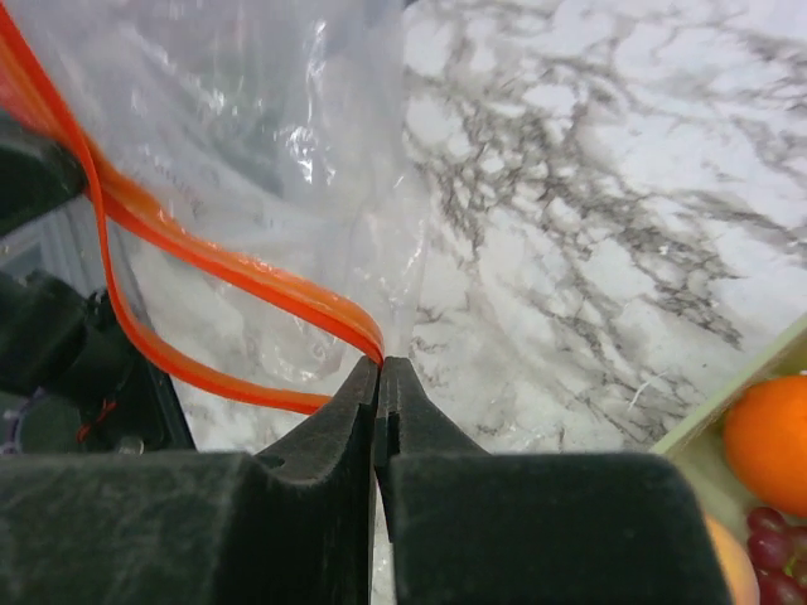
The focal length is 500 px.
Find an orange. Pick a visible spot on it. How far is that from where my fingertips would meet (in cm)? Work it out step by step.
Where the fingertips would meet: at (383, 365), depth ≈ 14.9 cm
Orange: at (766, 422), depth ≈ 25.3 cm
Forward = object depth - fingertip depth = 25.3 - 14.9 = 10.4 cm
Right of the fingertips ≈ 19.3 cm
Down from the fingertips ≈ 4.3 cm
Straight-line distance = √(forward² + right² + down²) = √(10.4² + 19.3² + 4.3²) = 22.3 cm
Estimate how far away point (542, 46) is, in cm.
52.7
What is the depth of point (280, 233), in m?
0.499
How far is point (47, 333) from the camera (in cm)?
36.4
